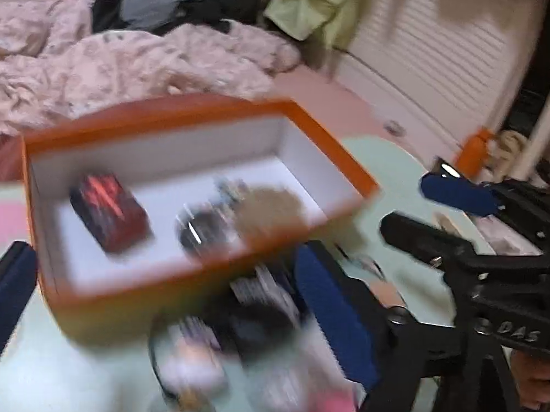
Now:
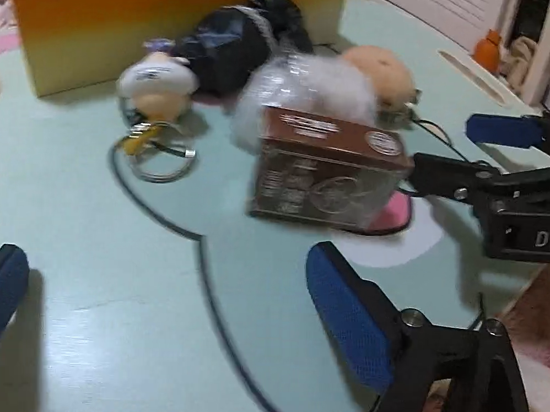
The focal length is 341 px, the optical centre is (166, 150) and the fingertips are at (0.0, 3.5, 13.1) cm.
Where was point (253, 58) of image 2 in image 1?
[274, 333]
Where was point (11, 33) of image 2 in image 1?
[15, 202]
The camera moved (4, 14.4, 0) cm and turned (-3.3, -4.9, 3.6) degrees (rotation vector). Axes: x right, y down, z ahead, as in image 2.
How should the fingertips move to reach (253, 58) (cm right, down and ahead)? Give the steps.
Same point in image 1: (274, 333)
Lens distortion: too large to triangulate
Estimated depth ~ 16.4 cm
Right of the camera ~ 4.4 cm
Down from the camera ~ -4.6 cm
From the fingertips = (right, down, depth) - fingertips = (4.4, -4.6, 16.4) - (0.0, 3.5, 13.1) = (4.4, -8.1, 3.3) cm
Would closing now pinch that exact spot? no
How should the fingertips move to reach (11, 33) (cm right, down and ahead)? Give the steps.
Same point in image 1: (15, 202)
Lens distortion: too large to triangulate
Estimated depth ~ 28.2 cm
Right of the camera ~ -14.5 cm
Down from the camera ~ -11.0 cm
From the fingertips = (right, down, depth) - fingertips = (-14.5, -11.0, 28.2) - (0.0, 3.5, 13.1) = (-14.5, -14.5, 15.1) cm
Would closing now pinch that exact spot? no
